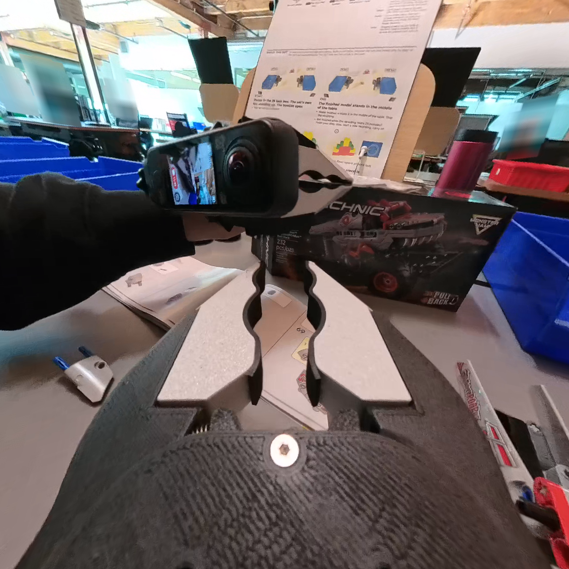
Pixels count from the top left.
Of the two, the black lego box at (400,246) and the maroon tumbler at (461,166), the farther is the maroon tumbler.
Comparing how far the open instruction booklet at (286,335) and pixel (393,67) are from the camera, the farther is pixel (393,67).
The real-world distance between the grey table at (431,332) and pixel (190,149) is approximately 30 cm.
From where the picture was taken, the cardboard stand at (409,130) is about 36 cm away.
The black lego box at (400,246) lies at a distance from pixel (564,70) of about 738 cm.
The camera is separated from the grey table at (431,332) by 28 cm.
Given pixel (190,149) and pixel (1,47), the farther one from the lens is pixel (1,47).
